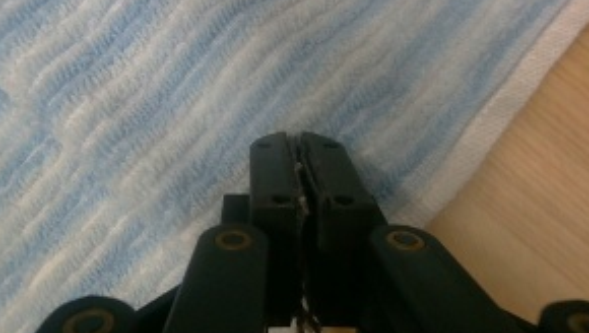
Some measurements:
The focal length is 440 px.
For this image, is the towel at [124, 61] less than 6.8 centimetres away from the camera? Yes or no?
no

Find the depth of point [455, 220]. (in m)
Around 0.118 metres.

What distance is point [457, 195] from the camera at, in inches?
Somewhere near 4.7 inches.

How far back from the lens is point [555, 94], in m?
Its depth is about 0.122 metres.

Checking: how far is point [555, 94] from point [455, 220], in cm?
4.3 centimetres

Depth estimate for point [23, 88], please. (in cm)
Roughly 11.7 centimetres from the viewpoint.

